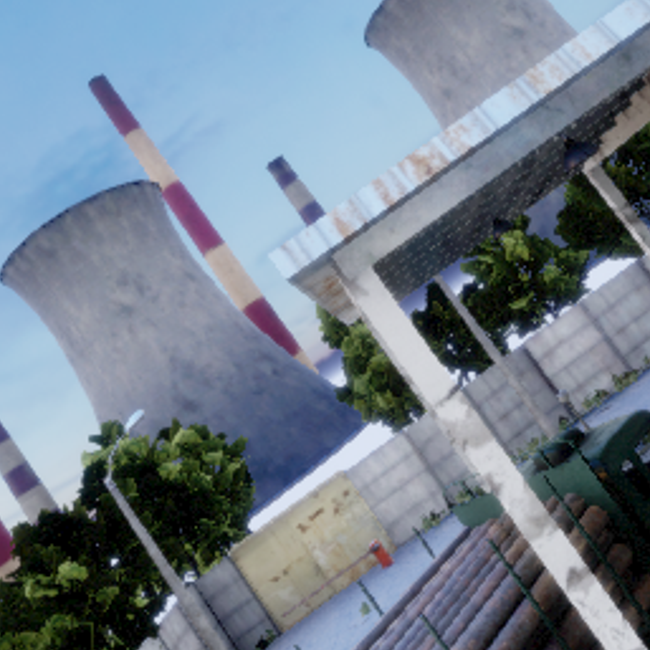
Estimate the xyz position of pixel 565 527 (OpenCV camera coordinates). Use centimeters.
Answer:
(343, 283, 1165)

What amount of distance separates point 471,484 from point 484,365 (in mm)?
5159

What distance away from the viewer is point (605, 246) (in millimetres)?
35388

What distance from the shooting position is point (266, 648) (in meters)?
33.5

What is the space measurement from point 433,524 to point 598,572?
21.6 meters

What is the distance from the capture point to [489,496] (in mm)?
13851

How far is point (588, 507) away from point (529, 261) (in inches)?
982

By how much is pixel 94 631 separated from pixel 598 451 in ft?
68.7

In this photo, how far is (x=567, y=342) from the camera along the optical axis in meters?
33.4

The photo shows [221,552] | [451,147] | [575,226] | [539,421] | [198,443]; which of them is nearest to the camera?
[451,147]

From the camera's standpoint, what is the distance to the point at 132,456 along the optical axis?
3970 centimetres

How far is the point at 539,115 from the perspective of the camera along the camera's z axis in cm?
734

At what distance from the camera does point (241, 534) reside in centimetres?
4301

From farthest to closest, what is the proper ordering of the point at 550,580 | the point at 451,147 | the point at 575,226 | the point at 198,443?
the point at 198,443 → the point at 575,226 → the point at 550,580 → the point at 451,147

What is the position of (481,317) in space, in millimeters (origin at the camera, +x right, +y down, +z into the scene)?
(7043, -439, 35960)

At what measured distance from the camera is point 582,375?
1314 inches

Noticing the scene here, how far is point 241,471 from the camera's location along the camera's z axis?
47.4 m

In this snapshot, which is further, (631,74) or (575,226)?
(575,226)

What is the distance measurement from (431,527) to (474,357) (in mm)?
7485

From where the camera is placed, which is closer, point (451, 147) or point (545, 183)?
point (451, 147)

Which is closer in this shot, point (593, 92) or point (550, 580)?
point (593, 92)

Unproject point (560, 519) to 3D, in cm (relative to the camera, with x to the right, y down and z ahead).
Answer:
(337, 274, 1170)

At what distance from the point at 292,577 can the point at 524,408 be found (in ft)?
38.6
